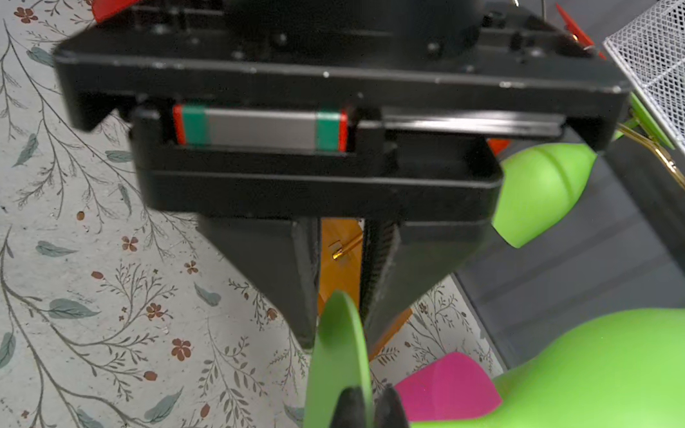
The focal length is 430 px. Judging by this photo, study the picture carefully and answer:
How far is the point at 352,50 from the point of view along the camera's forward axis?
0.238 feet

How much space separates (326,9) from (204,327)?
0.364 metres

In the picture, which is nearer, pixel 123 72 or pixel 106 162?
pixel 123 72

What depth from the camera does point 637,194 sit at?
0.551m

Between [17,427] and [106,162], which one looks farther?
[106,162]

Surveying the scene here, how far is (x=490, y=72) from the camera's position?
0.072 meters

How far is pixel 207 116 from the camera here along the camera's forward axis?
0.074m

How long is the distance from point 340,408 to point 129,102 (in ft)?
0.217

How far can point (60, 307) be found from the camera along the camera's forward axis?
33.2cm

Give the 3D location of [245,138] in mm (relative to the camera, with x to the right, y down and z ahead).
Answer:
(-17, -13, 76)

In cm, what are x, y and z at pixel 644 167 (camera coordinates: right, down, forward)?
(39.8, -5.8, 54.1)

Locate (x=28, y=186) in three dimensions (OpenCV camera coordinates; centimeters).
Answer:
(-24.3, -2.3, 35.4)

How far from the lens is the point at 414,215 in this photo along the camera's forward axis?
86mm

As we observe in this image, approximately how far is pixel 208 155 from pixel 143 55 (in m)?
0.019

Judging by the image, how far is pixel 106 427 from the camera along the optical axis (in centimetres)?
31.8

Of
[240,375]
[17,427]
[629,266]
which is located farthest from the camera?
[629,266]

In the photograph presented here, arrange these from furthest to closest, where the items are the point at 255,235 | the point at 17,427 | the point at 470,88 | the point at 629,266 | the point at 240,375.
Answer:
the point at 629,266
the point at 240,375
the point at 17,427
the point at 255,235
the point at 470,88

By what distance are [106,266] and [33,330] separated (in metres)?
0.063

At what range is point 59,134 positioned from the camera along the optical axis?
38.7 centimetres

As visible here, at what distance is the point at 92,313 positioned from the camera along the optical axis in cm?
34.3

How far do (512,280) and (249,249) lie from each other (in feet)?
2.150

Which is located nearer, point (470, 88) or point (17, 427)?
point (470, 88)

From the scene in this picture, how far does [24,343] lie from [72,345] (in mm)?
27
